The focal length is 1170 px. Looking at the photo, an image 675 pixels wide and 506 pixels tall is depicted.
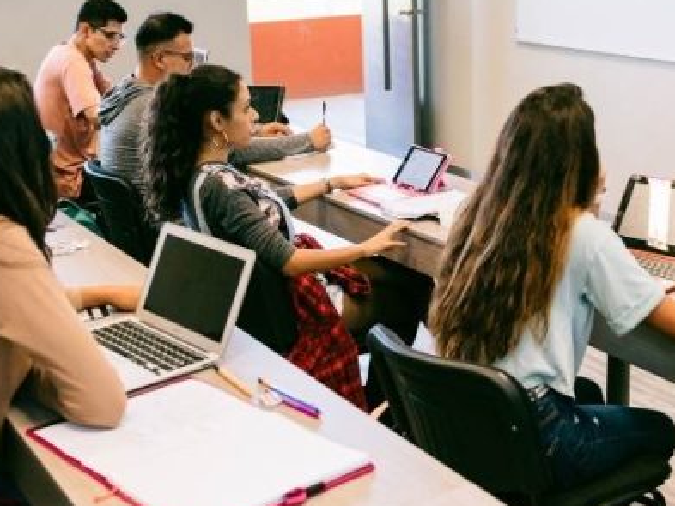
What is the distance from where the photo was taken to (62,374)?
170cm

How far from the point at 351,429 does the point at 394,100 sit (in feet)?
18.1

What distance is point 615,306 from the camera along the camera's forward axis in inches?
81.4

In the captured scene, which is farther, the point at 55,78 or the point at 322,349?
the point at 55,78

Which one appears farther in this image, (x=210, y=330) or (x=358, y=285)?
(x=358, y=285)

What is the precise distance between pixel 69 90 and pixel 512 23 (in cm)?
289

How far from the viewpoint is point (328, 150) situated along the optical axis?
4012 millimetres

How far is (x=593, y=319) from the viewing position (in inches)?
93.8

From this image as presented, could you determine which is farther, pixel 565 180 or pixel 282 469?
pixel 565 180

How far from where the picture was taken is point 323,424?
1808 millimetres

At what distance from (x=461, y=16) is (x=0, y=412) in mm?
5274

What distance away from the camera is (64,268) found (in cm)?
273

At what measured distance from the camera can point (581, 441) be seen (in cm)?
213

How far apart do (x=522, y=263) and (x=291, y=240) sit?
0.80 metres

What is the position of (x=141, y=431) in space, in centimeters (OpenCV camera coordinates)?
(-29, 27, 180)

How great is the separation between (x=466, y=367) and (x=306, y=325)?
0.88 meters

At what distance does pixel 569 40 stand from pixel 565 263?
12.9 ft

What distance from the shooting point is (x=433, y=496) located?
1573 mm

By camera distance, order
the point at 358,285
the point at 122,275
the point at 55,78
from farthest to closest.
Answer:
the point at 55,78, the point at 358,285, the point at 122,275

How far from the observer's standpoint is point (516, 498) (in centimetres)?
214

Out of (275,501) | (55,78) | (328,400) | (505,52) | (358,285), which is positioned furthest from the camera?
(505,52)

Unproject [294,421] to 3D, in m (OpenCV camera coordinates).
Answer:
(-0.06, 0.26, 1.82)

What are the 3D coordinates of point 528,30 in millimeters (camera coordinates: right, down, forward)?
(1003, -1173, 6054)
